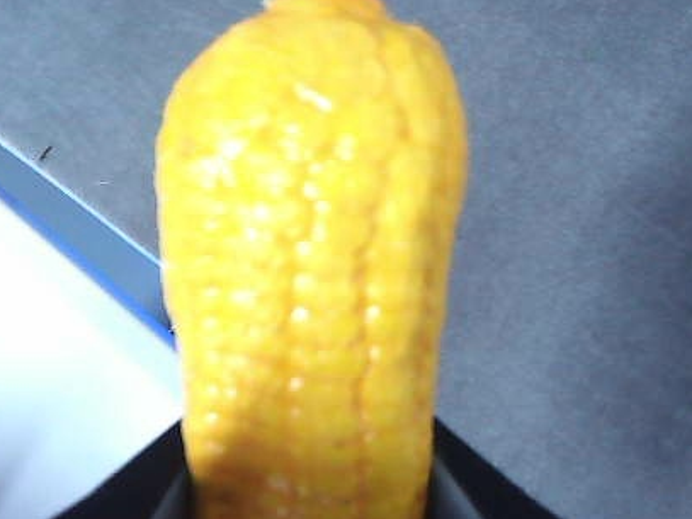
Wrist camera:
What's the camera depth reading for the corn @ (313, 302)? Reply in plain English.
The depth at the corn @ (313, 302) is 9.0 cm.

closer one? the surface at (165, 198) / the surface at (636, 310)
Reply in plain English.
In the depth comparison of the surface at (165, 198) and the surface at (636, 310), the closer one is the surface at (165, 198).

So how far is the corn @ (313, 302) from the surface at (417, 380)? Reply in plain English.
The corn @ (313, 302) and the surface at (417, 380) sit about 1.8 cm from each other.

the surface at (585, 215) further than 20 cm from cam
yes

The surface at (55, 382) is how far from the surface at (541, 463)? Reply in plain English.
Measured point to point, the surface at (541, 463) and the surface at (55, 382) are 21.7 cm apart.

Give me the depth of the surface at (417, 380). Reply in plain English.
The distance from the camera to the surface at (417, 380) is 9.8 cm.

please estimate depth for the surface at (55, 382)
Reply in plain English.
The camera sees the surface at (55, 382) at a depth of 34.8 cm.

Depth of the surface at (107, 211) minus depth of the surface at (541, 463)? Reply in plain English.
The surface at (107, 211) sits deeper in the scene than the surface at (541, 463), by 4.9 cm.

